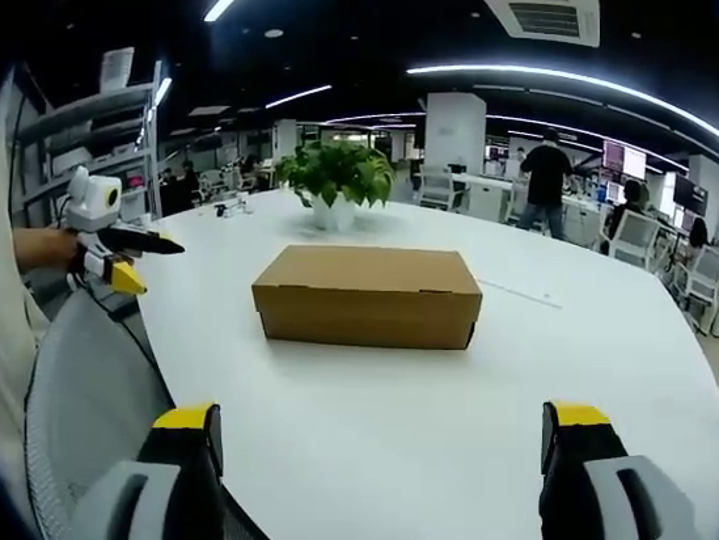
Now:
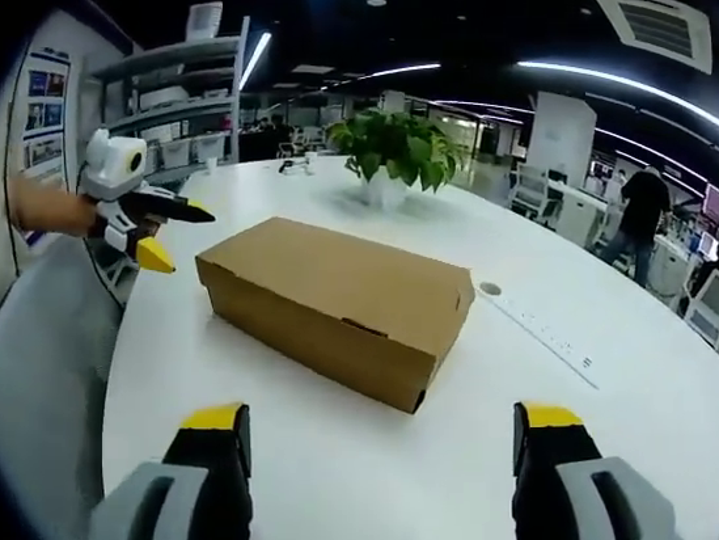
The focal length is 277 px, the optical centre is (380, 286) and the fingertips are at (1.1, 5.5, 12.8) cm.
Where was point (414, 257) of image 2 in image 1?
[414, 250]
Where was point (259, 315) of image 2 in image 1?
[324, 317]
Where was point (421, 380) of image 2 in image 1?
[472, 316]
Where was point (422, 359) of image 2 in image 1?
[474, 299]
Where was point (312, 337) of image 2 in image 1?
[381, 316]
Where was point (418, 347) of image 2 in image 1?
[471, 292]
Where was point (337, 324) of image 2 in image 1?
[414, 296]
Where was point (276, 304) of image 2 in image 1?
[347, 300]
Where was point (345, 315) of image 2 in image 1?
[417, 289]
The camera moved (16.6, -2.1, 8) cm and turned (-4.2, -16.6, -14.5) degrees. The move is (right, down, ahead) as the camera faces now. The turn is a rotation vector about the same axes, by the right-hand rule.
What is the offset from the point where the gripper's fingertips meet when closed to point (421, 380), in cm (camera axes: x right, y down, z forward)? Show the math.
In image 1: (472, 316)
Lens distortion: small
Without the rotation = (472, 316) rotated by (4.2, 16.6, 14.5) degrees = (561, 335)
Disparity in x = 561 - 421 = 140 px
Pixels from centre = 561 - 380 = 181 px
Depth = (focal length * move right - pixels from centre * move ahead) / disparity = (277 * 16.6 - 181 * 8) / 140 = (4598.2 - 1448) / 140 = 3150.2 / 140 = 22.5 cm
Right of the camera ≈ 3.4 cm
Down from the camera ≈ 8.1 cm
From the fingertips = (right, down, depth) - fingertips = (3.4, 8.1, 22.5) - (1.1, 5.5, 12.8) = (2.3, 2.6, 9.7) cm
Would closing now pinch that exact spot? no
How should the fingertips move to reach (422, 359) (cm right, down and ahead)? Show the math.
In image 1: (474, 299)
Lens distortion: small
Without the rotation = (474, 299) rotated by (4.2, 16.6, 14.5) degrees = (570, 317)
Disparity in x = 570 - 422 = 148 px
Pixels from centre = 570 - 380 = 190 px
Depth = (focal length * move right - pixels from centre * move ahead) / disparity = (277 * 16.6 - 190 * 8) / 148 = (4598.2 - 1520) / 148 = 3078.2 / 148 = 20.8 cm
Right of the camera ≈ 3.2 cm
Down from the camera ≈ 5.7 cm
From the fingertips = (right, down, depth) - fingertips = (3.2, 5.7, 20.8) - (1.1, 5.5, 12.8) = (2.1, 0.2, 8.0) cm
Would closing now pinch that exact spot? no
